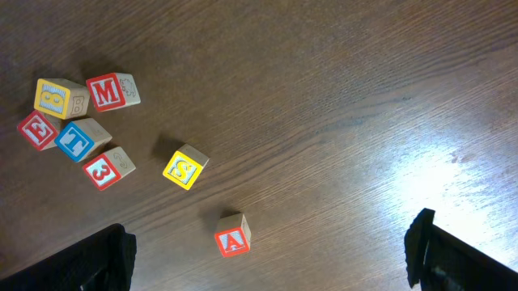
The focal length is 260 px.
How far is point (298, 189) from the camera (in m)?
0.290
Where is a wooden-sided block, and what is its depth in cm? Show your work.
Position in the image: (112, 87)
Endpoints: (108, 73), (117, 108)
Size in pixels = √((117 − 108)² + (108 − 73)²) = 36 px
Real size ≈ 3.2 cm
Depth = focal length × real size / size in pixels = 260 × 3.2 / 36 = 23.1 cm
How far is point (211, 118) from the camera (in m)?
0.275
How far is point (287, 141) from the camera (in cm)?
27.8
